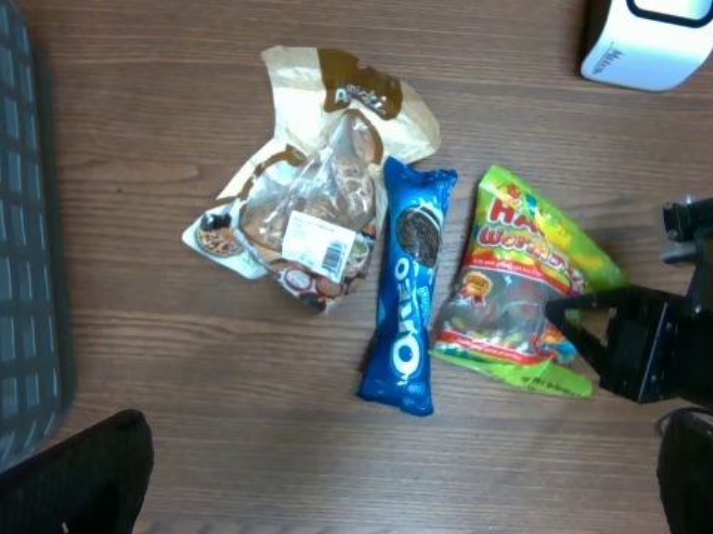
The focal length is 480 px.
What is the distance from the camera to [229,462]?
1.294 feet

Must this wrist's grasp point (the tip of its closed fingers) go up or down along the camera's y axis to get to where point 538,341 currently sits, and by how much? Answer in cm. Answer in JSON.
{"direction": "down", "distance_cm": 2.5}

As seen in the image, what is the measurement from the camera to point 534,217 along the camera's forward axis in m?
0.373

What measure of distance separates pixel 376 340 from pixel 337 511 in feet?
0.474

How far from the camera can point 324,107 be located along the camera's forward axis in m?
0.388

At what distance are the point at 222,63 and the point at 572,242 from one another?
0.327 m

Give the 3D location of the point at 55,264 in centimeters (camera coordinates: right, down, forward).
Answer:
(-22.8, -0.2, 38.7)

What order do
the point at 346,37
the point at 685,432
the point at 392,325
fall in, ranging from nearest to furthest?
the point at 685,432 → the point at 392,325 → the point at 346,37

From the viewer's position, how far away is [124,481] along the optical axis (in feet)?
0.294

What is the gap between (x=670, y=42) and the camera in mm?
351

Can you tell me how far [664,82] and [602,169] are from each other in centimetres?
8.9

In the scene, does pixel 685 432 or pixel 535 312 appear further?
pixel 535 312

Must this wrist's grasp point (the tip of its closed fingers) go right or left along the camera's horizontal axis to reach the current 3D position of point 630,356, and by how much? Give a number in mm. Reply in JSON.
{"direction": "right", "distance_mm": 157}

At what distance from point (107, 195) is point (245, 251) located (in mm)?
134

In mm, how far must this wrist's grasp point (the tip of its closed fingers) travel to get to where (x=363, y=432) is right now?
315

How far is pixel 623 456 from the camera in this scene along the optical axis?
0.386 meters

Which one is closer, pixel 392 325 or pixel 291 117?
pixel 392 325

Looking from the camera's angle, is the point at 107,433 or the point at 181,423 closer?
the point at 107,433

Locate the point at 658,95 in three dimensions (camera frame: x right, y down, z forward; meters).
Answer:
(0.272, -0.155, 0.409)

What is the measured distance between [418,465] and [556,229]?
0.727ft

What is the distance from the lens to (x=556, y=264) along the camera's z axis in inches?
14.46

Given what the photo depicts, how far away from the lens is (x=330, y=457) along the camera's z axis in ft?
1.288

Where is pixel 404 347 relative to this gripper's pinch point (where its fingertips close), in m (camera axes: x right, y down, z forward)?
(0.029, 0.026, 0.261)

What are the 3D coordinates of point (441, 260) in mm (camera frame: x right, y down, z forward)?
(72, -6, 402)

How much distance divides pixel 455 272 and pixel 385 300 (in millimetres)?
71

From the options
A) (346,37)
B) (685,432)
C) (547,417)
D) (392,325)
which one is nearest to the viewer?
(685,432)

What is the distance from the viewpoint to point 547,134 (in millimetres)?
408
